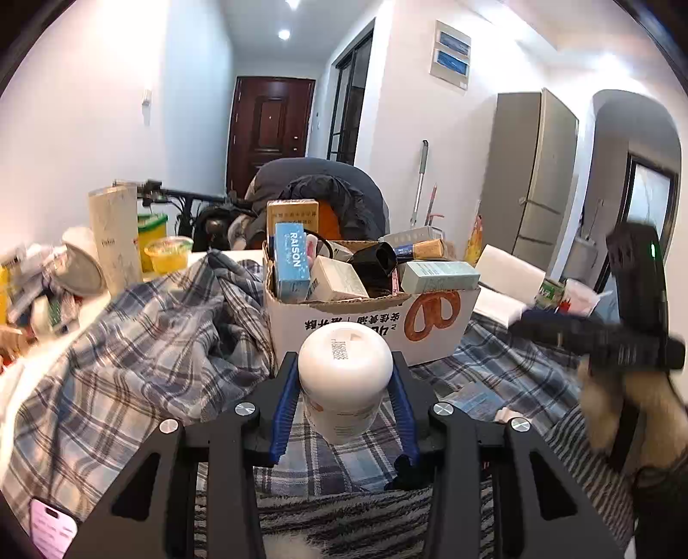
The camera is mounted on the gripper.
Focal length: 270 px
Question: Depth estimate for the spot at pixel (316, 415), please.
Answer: 4.2 inches

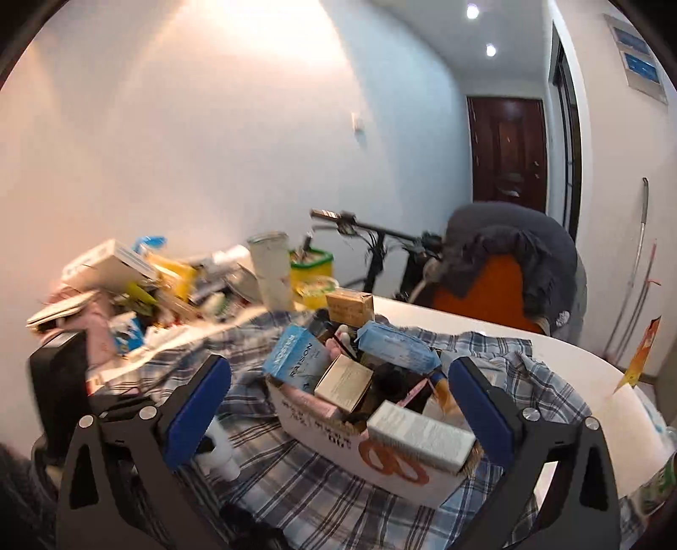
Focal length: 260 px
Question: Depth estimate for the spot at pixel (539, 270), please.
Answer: 19.7 inches

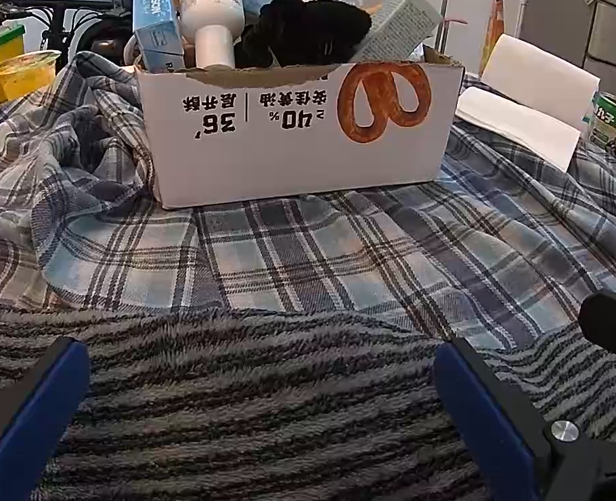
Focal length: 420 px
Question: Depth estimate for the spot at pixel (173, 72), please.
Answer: 8.0 inches

